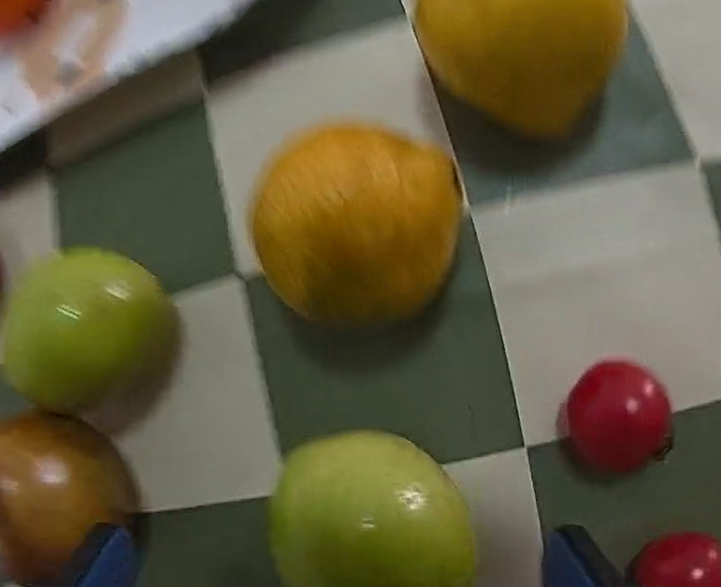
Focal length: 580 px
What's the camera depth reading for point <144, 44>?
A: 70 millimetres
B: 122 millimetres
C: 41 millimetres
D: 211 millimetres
D
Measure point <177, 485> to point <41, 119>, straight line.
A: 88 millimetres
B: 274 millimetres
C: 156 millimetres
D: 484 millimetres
C
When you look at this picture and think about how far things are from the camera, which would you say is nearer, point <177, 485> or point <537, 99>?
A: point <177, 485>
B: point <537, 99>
B
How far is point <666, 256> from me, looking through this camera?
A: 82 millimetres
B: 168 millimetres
B
